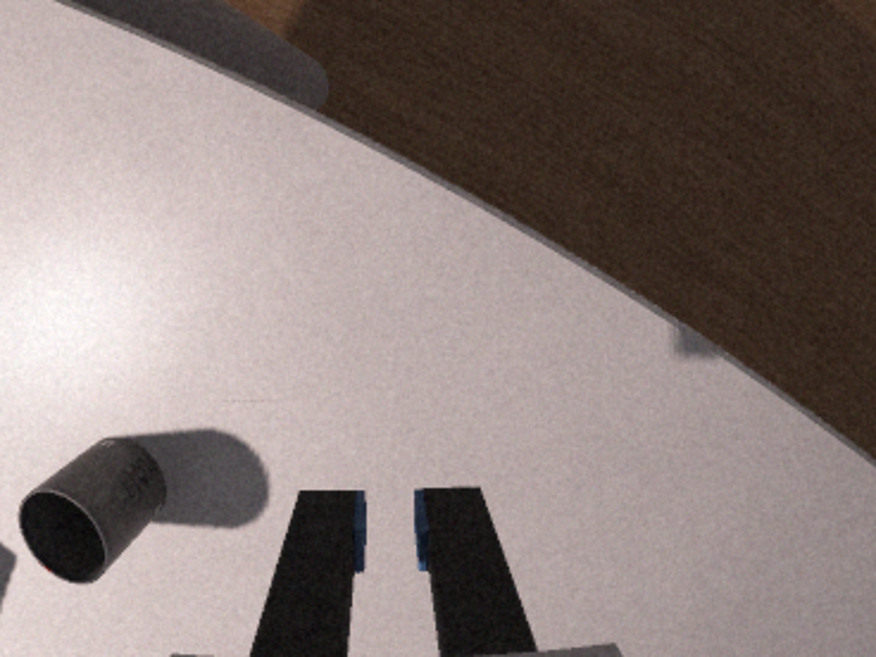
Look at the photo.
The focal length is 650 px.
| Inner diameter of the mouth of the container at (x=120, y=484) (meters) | 0.038 |
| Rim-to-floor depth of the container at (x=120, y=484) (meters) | 0.046 |
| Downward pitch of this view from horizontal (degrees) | 76 |
